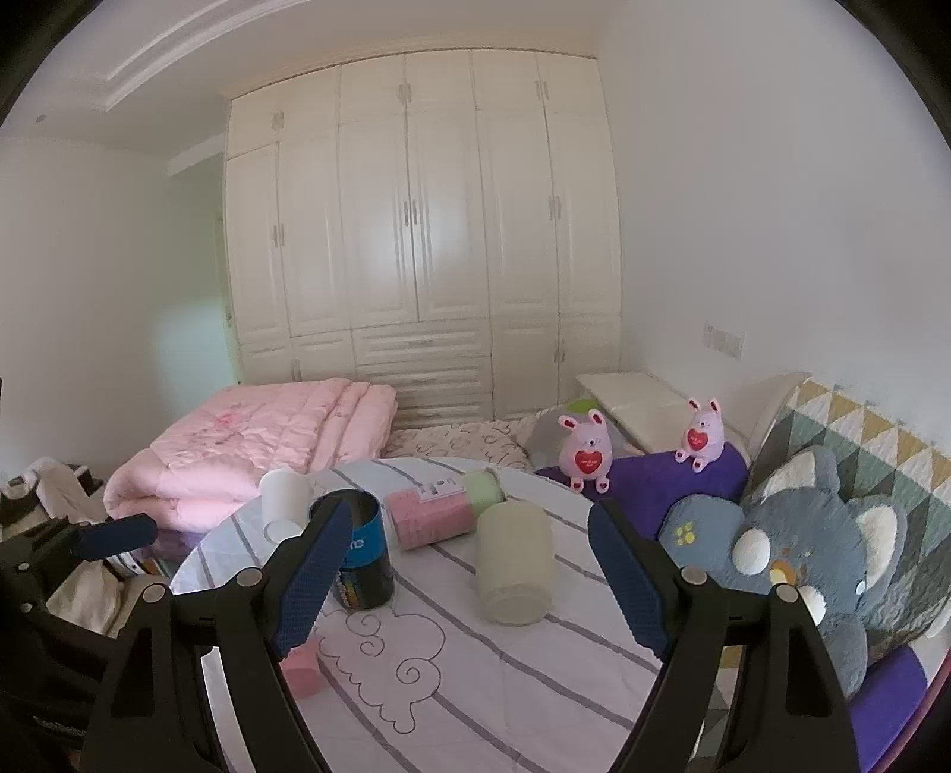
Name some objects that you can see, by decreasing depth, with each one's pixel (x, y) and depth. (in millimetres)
white wardrobe: [441, 228]; 1810 mm
pink quilt: [214, 459]; 888 mm
purple cushion: [645, 487]; 717 mm
pink rabbit toy: [703, 440]; 713 mm
pink rabbit toy: [586, 453]; 704 mm
white paper cup: [287, 496]; 405 mm
pink bottle: [450, 506]; 384 mm

